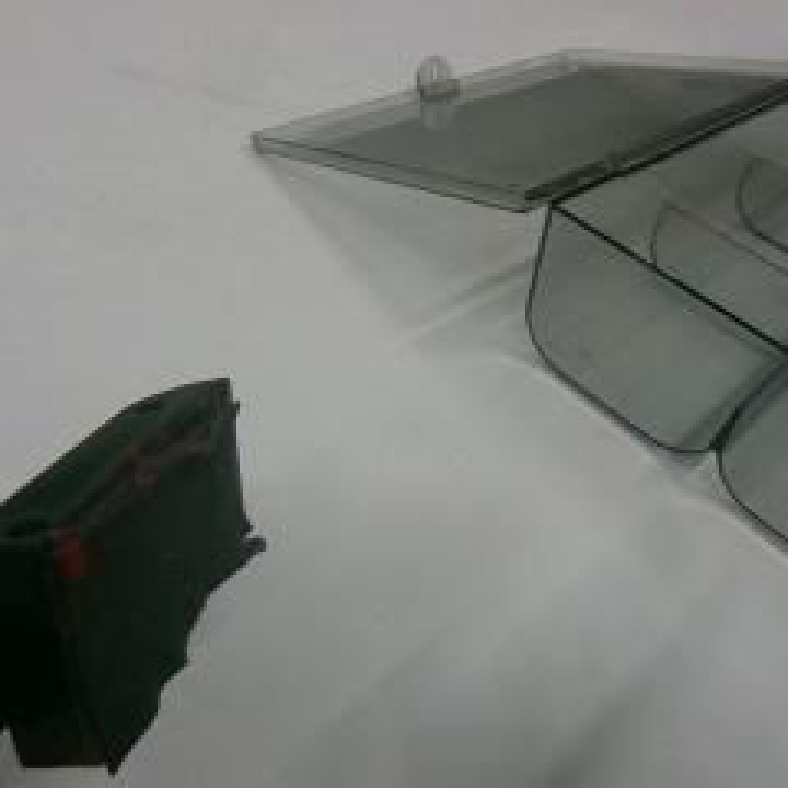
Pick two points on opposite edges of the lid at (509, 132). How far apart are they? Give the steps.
Actual size ~ 15.5 cm
Edges: (257, 145), (726, 121)
Apparent size = sqrt((726 - 257)**2 + (145 - 121)**2) = 470 px
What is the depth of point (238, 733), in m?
0.119
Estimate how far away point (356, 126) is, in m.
0.266
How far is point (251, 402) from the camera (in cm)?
17.0
